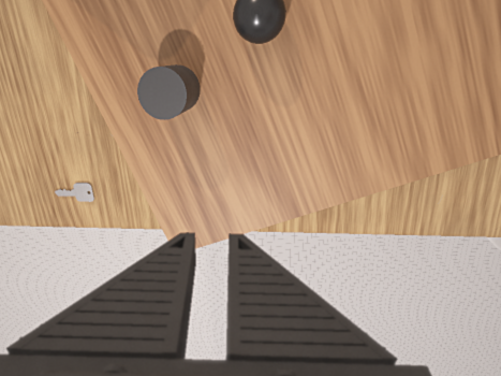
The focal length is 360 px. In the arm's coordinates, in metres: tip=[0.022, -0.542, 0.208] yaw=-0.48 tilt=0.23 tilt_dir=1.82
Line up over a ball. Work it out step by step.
Ball: at (259, 18)
Where the gripper would land: (265, 121)
Gap right in the image ≈ -0.007 m
Gap up in the image ≈ 0.083 m
Image right, in the arm's axes = (cos(yaw), sin(yaw)) = (cos(-0.48), sin(-0.48)) = (0.887, -0.462)
Image up, in the arm's axes = (-sin(yaw), cos(yaw)) = (0.462, 0.887)
Move = gap right × image right + gap up × image up = -0.007 × (0.887, -0.462) + 0.083 × (0.462, 0.887) = (0.032, 0.077) m
Goal = tip + move = (0.022, -0.542) + (0.032, 0.077) = (0.054, -0.465) m
Length of the move = √(0.032² + 0.077²) = 0.083 m
Lined up already (within 0.02 m)? 0.083 ≥ 0.02, so no
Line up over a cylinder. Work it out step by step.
Cylinder: at (167, 90)
Where the gripper would land: (265, 121)
Gap right in the image ≈ -0.080 m
Gap up in the image ≈ 0.030 m
Image right, in the arm's axes = (cos(yaw), sin(yaw)) = (cos(-0.48), sin(-0.48)) = (0.887, -0.462)
Image up, in the arm's axes = (-sin(yaw), cos(yaw)) = (0.462, 0.887)
Move = gap right × image right + gap up × image up = -0.080 × (0.887, -0.462) + 0.030 × (0.462, 0.887) = (-0.057, 0.064) m
Goal = tip + move = (0.022, -0.542) + (-0.057, 0.064) = (-0.035, -0.478) m
Length of the move = √((-0.057)² + 0.064²) = 0.086 m
Lined up already (within 0.02 m)? 0.086 ≥ 0.02, so no
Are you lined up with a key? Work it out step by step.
Key: at (78, 192)
Where the gripper would land: (265, 121)
Gap right in the image ≈ -0.205 m
Gap up in the image ≈ -0.090 m
Image right, in the arm's axes = (cos(yaw), sin(yaw)) = (cos(-0.48), sin(-0.48)) = (0.887, -0.462)
Image up, in the arm's axes = (-sin(yaw), cos(yaw)) = (0.462, 0.887)
Move = gap right × image right + gap up × image up = -0.205 × (0.887, -0.462) + (-0.090) × (0.462, 0.887) = (-0.223, 0.015) m
Goal = tip + move = (0.022, -0.542) + (-0.223, 0.015) = (-0.201, -0.527) m
Length of the move = √((-0.223)² + 0.015²) = 0.224 m
Lined up (within 0.02 m)? 0.224 ≥ 0.02, so no
